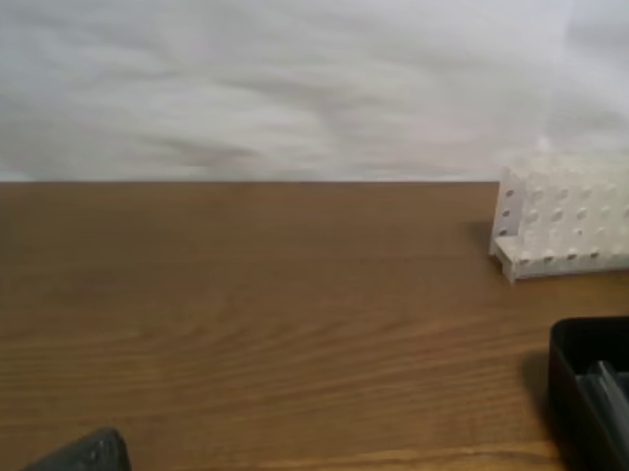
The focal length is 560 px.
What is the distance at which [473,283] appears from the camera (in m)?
0.45

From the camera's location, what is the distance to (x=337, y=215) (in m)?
0.57

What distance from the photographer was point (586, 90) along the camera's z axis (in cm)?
59.3

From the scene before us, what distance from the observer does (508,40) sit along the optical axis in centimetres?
57.0

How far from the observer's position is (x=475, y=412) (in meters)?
0.33

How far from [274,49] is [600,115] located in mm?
368

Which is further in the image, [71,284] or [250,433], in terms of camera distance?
[71,284]

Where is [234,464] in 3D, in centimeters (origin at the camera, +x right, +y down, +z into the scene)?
(-4.2, 12.3, 30.5)

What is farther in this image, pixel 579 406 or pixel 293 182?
pixel 293 182

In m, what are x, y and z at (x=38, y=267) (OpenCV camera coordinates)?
(-0.219, 0.027, 0.489)

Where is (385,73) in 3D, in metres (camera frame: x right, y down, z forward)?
(0.076, -0.169, 0.588)

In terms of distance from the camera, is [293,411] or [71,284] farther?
[71,284]

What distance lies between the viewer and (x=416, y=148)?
0.63m

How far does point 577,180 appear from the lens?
0.43 m

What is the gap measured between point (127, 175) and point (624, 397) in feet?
1.75

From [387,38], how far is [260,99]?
144 mm

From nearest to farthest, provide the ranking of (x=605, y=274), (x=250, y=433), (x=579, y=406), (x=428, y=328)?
(x=579, y=406), (x=250, y=433), (x=428, y=328), (x=605, y=274)

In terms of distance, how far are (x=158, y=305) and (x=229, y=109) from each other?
252mm

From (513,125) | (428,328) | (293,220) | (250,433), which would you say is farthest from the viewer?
(513,125)

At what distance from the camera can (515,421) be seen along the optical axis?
1.053 ft

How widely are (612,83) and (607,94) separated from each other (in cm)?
1.2

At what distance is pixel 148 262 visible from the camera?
0.49 metres

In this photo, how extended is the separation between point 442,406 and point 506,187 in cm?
19.6
